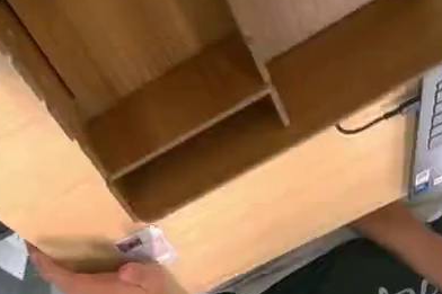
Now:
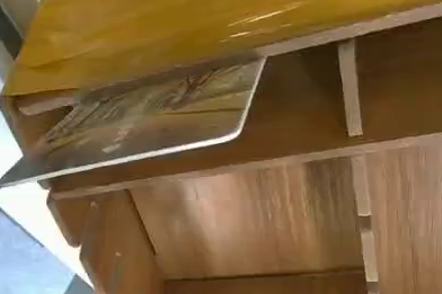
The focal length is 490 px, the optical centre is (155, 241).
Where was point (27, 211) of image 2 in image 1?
out of view
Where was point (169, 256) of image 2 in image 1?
[85, 93]
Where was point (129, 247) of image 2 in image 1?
[50, 79]
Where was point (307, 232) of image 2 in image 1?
[178, 19]
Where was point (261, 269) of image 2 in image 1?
[158, 73]
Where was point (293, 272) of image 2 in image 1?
[183, 63]
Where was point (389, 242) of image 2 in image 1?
[236, 1]
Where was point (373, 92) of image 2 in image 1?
out of view
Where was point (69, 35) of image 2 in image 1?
out of view
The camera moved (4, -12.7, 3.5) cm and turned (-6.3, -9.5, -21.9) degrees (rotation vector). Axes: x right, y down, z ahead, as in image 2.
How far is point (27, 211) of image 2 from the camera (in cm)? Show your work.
In image 1: out of view, so can't triangulate
Depth by eye: about 36.2 cm
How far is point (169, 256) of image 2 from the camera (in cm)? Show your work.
In image 1: (85, 93)
Lens distortion: small
Corrected for the turn = (85, 93) rotated by (6.3, 9.5, 21.9) degrees = (237, 32)
Disparity in y = 32 - 256 = -224 px
Pixels from centre = 32 - 241 = -209 px
Depth = (focal length * move down - pixels from centre * move ahead) / disparity = (490 * (-12.7) - (-209) * 3.5) / (-224) = (-6223 - (-731.5)) / (-224) = -5491.5 / (-224) = 24.5 cm
